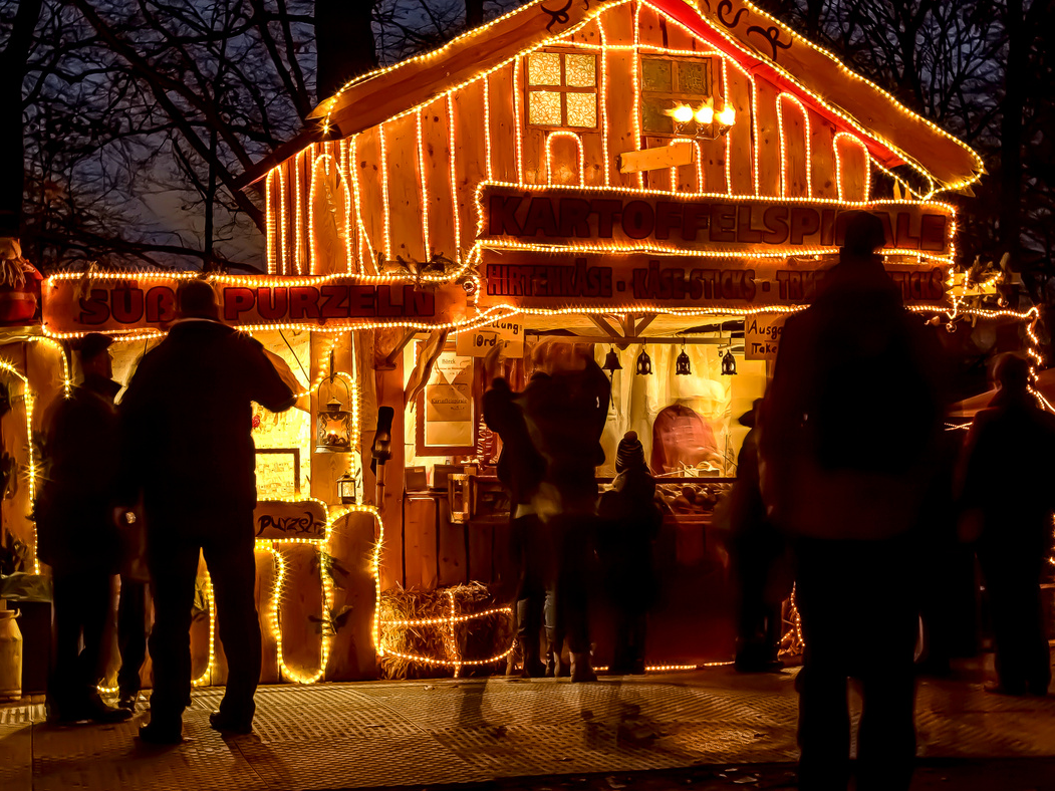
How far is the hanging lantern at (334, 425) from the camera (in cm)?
1105.5
